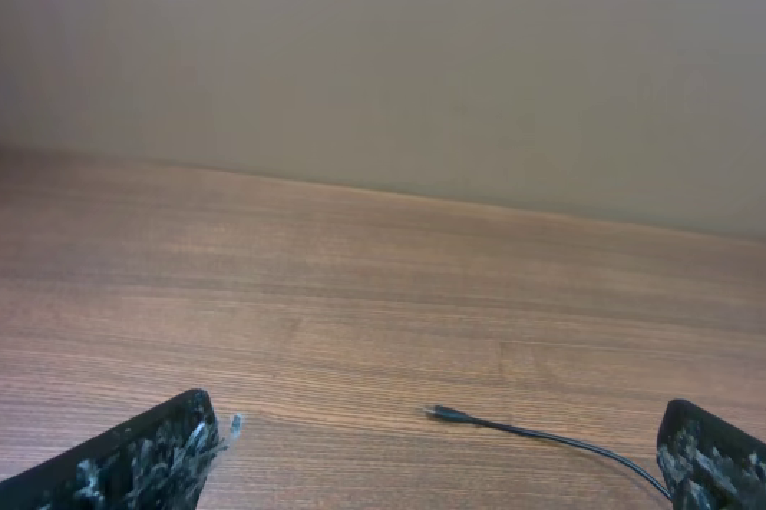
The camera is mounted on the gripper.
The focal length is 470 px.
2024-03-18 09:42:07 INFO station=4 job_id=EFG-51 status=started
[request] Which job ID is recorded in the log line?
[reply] EFG-51
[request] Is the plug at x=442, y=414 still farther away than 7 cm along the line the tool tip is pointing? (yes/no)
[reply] Yes
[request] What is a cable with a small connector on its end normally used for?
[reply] It is used to carry power or data between devices.
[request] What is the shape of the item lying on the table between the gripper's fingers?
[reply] Long, thin and gently curved
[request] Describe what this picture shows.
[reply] A thin black cable with a small connector lies on a brown wood-grain surface in front of a plain greyish wall, with two dark, scuffed gripper fingers at the lower corners.
